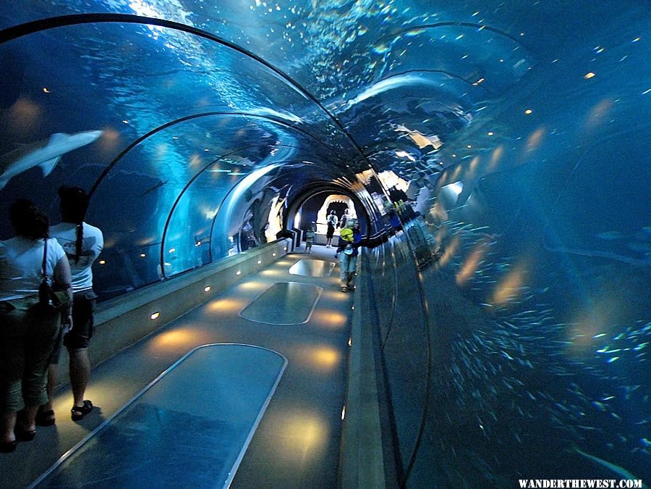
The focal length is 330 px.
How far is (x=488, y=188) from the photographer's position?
2.16 m

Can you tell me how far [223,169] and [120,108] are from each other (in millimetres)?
4289

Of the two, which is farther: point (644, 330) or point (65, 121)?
point (65, 121)

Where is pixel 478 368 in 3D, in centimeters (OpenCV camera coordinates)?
(78, 63, 170)

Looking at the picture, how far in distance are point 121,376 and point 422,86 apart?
490cm

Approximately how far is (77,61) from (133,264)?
431 centimetres

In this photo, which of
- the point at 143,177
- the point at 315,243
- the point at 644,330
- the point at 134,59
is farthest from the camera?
the point at 315,243

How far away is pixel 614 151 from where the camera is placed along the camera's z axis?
118cm

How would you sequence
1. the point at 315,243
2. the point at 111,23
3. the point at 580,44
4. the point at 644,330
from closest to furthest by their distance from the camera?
the point at 644,330
the point at 580,44
the point at 111,23
the point at 315,243

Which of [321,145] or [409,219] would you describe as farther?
[321,145]

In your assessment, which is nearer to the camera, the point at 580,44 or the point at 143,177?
the point at 580,44

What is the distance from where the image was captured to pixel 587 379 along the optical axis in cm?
102

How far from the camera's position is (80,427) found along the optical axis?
10.9 feet

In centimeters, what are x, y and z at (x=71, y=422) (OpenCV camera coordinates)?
(-257, 180, 336)

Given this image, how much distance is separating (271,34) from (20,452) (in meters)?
4.15

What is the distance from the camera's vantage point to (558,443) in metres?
1.04

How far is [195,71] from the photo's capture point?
3.96 meters

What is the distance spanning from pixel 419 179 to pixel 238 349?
3.95 meters

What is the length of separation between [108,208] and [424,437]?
6.34 meters

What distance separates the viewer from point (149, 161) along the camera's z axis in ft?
20.3

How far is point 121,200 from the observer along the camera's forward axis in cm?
625

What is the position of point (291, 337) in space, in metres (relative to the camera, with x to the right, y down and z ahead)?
(-0.65, 1.77, 6.32)

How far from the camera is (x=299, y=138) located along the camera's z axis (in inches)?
277
